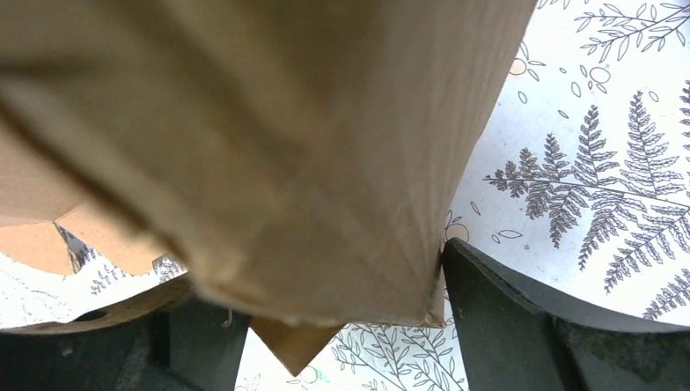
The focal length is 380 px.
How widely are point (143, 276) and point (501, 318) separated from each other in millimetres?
186

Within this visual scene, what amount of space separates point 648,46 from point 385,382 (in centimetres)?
18.2

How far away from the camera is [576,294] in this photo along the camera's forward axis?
0.152 metres

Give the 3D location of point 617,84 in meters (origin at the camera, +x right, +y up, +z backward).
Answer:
(0.115, 0.047, -0.157)

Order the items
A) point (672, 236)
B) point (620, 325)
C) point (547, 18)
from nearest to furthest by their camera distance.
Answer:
point (620, 325) < point (672, 236) < point (547, 18)

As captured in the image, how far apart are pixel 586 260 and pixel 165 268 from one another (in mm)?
200

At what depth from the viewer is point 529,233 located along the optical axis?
159 millimetres

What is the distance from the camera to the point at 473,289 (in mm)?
111

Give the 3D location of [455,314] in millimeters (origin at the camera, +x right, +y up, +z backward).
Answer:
(38, -41, -131)

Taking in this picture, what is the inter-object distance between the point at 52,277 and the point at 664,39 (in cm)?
32.9

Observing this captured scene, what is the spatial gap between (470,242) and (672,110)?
0.097 meters

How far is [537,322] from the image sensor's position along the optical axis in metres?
0.071

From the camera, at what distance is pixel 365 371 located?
170mm

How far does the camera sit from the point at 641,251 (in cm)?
14.8

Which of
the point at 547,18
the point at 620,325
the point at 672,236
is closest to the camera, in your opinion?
the point at 620,325

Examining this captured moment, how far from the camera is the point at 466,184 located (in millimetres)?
168

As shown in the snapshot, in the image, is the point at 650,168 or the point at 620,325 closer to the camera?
the point at 620,325

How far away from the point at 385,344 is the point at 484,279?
85mm

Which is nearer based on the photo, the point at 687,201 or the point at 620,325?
the point at 620,325

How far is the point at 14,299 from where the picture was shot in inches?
8.90

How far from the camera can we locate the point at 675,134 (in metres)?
0.149

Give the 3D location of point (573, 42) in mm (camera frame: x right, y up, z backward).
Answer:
(100, 67, -163)
